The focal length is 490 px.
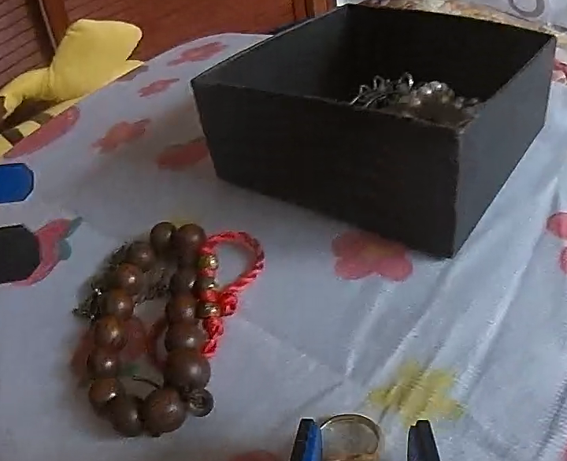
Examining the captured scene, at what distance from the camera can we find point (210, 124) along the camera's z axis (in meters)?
0.221

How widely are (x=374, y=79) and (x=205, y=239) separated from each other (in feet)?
0.476

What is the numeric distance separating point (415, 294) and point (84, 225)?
17.7cm

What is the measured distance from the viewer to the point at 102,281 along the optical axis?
0.202m

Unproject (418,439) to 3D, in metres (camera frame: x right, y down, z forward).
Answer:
(0.031, 0.048, 0.101)

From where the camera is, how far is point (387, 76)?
10.86 inches

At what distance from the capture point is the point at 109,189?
27.1 centimetres

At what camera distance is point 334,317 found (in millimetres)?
165

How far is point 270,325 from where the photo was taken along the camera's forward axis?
168 millimetres

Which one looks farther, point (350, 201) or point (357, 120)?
point (350, 201)

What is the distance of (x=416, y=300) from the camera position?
6.44 inches

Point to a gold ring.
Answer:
(352, 444)

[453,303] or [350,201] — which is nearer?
[453,303]

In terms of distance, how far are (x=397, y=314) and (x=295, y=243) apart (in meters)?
0.057

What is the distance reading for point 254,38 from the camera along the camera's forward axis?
443 millimetres

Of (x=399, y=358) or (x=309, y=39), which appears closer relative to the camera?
(x=399, y=358)

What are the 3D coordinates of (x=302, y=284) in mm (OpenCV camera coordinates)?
(7, 20, 181)

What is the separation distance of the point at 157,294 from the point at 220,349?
0.043m
